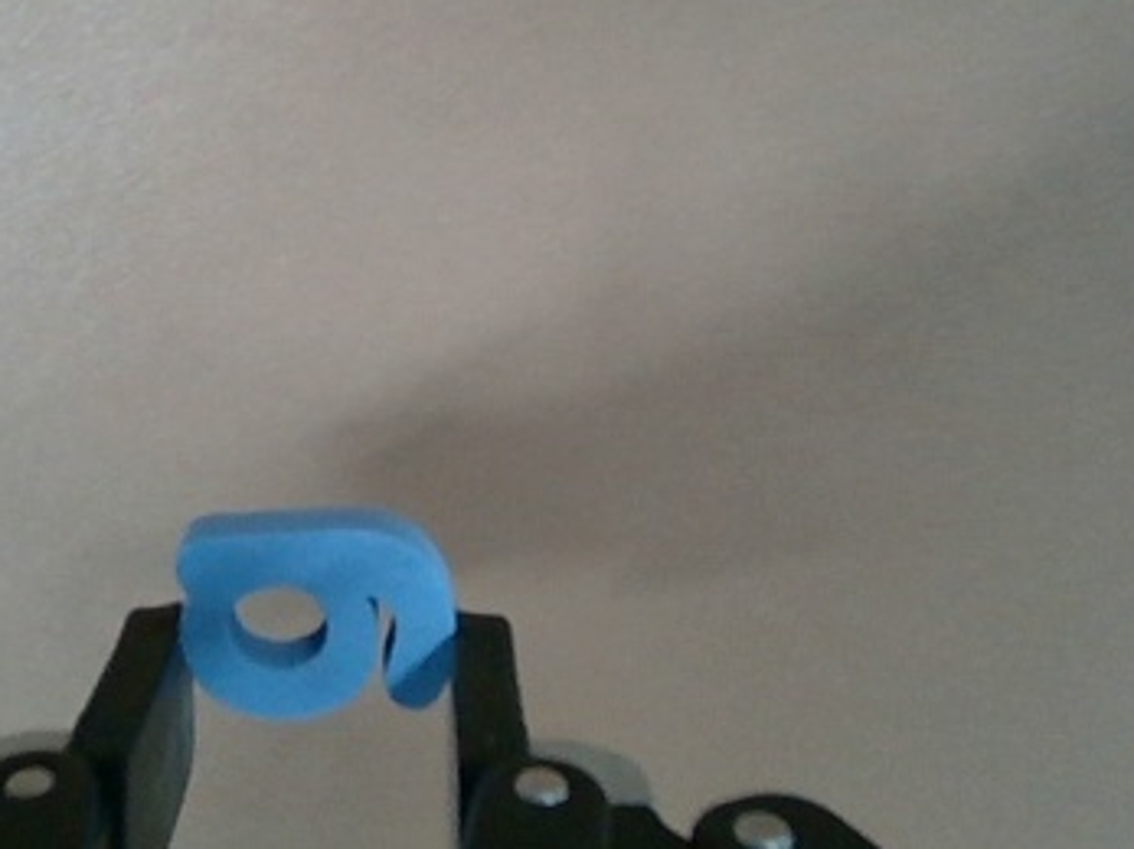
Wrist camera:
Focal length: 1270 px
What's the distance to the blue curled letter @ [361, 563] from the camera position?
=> That's 14.5 centimeters.
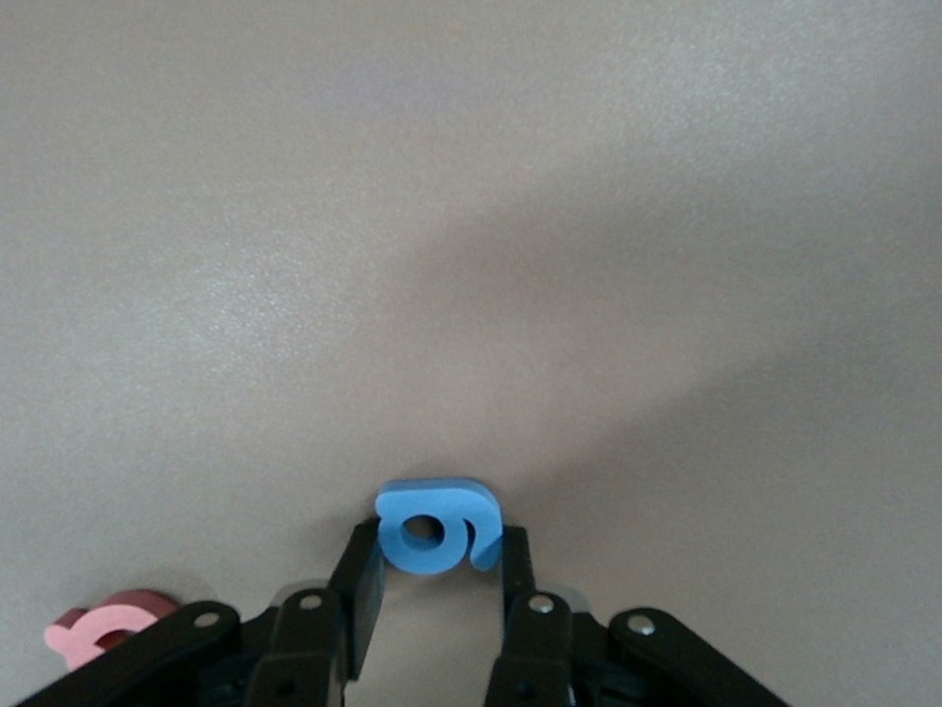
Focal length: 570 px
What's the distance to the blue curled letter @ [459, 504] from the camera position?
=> That's 14.5 centimeters.
